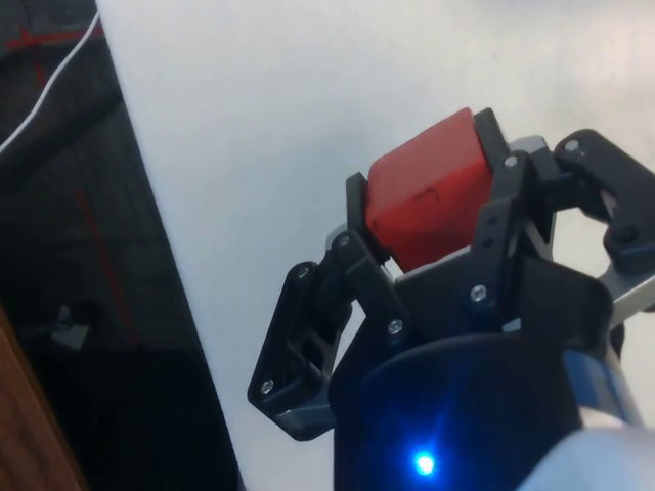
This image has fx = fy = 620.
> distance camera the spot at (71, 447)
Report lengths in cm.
67.9 centimeters.
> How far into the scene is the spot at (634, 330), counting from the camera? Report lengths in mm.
449 millimeters.
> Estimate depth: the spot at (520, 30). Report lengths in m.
0.349 meters.
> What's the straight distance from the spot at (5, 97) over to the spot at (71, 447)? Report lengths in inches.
34.1 inches.
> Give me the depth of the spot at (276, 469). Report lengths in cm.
58.2 centimeters.
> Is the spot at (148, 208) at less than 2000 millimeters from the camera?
Yes.
